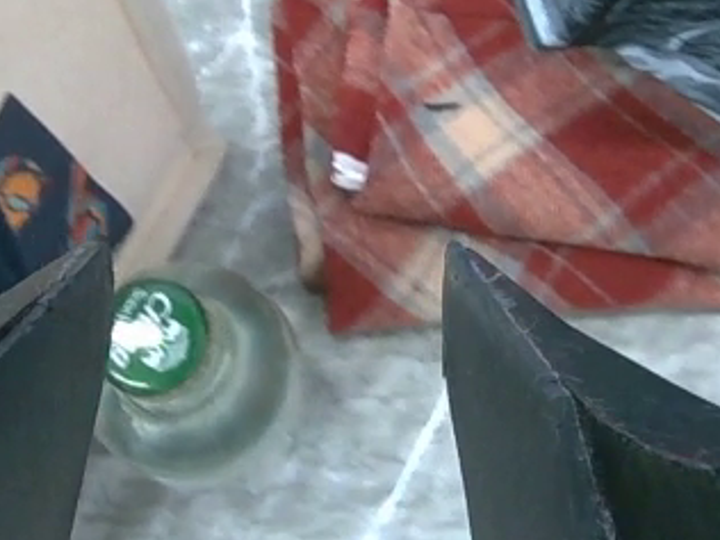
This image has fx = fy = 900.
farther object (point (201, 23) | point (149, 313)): point (201, 23)
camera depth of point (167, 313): 203 millimeters
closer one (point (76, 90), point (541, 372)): point (541, 372)
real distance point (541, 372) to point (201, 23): 347 millimeters
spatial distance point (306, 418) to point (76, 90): 170 millimeters
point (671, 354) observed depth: 379 millimeters
